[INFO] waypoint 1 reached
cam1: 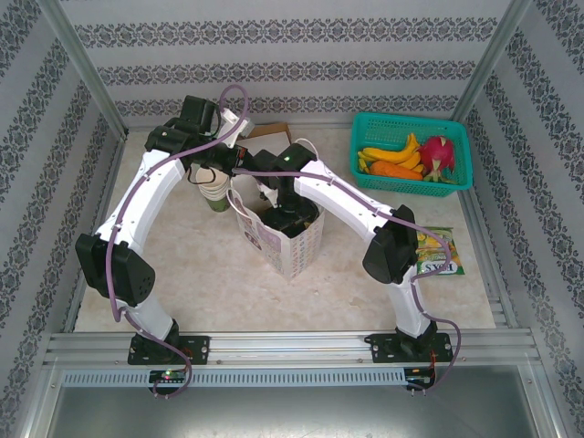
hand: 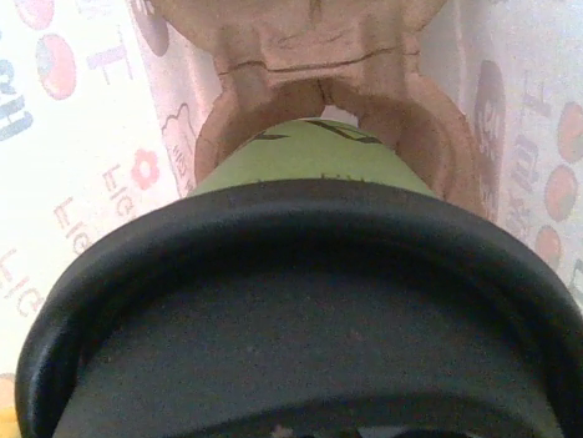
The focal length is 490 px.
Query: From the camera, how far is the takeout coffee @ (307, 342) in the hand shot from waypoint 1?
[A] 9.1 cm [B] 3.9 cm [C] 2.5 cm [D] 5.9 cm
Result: [D]
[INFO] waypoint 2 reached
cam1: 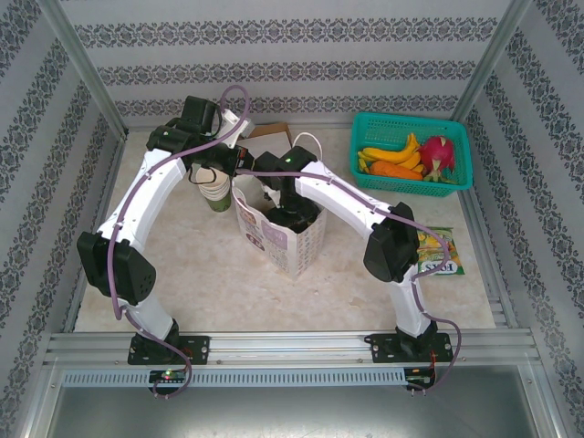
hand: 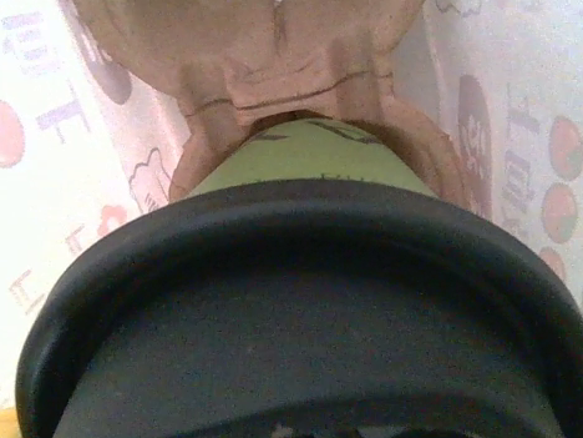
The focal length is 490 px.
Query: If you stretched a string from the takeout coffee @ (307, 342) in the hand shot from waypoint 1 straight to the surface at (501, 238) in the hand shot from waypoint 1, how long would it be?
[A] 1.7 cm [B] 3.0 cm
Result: [B]
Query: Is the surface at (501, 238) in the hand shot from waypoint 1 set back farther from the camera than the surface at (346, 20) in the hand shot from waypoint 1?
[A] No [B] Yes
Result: [A]
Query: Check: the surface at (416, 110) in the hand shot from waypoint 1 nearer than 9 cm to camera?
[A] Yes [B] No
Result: [B]
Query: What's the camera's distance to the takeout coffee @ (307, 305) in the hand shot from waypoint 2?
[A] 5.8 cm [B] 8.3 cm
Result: [A]
